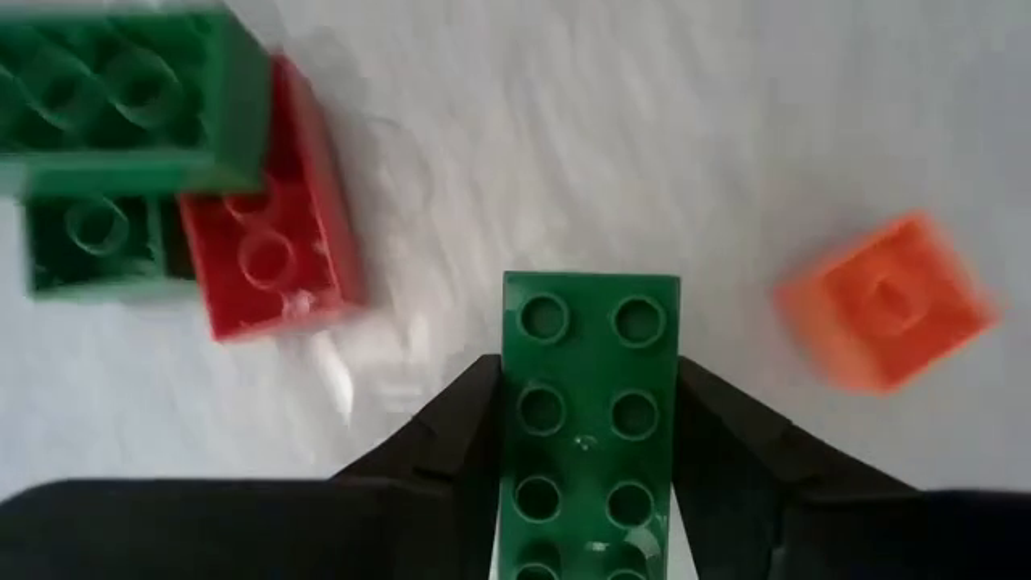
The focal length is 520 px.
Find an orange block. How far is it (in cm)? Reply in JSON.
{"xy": [885, 302], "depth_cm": 12.6}
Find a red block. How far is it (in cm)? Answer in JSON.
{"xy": [264, 242], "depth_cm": 12.2}
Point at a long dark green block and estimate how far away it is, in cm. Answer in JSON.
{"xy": [588, 422], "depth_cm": 9.0}
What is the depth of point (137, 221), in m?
0.121
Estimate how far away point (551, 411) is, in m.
0.091
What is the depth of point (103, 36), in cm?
10.2
